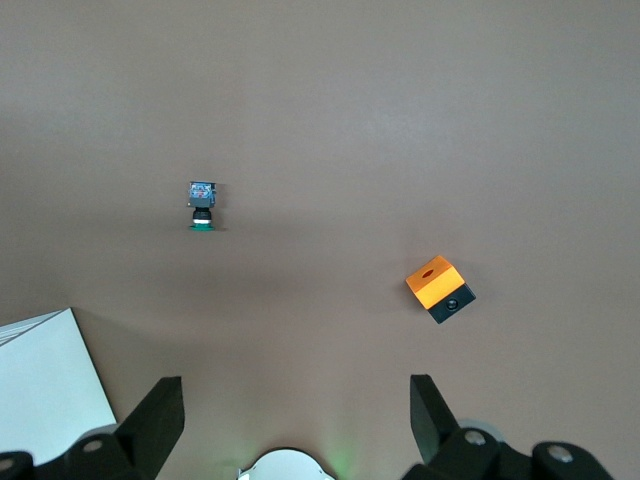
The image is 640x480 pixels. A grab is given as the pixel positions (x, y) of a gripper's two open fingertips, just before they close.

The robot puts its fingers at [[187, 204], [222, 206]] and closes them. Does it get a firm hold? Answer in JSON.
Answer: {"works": true}

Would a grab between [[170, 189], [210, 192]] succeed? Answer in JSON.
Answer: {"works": false, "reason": "finger_hits_object"}

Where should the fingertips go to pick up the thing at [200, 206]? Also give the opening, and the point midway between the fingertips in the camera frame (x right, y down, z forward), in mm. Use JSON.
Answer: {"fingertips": [[186, 219], [227, 190]], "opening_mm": 85, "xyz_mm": [-188, -59, 632]}

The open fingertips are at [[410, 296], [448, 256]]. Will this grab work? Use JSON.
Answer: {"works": true}

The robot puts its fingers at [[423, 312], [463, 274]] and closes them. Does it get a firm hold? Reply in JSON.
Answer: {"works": true}

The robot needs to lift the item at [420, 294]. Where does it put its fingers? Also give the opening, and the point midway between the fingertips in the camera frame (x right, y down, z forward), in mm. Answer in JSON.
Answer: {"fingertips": [[417, 306], [463, 272]], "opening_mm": 90, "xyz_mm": [188, 77, 617]}

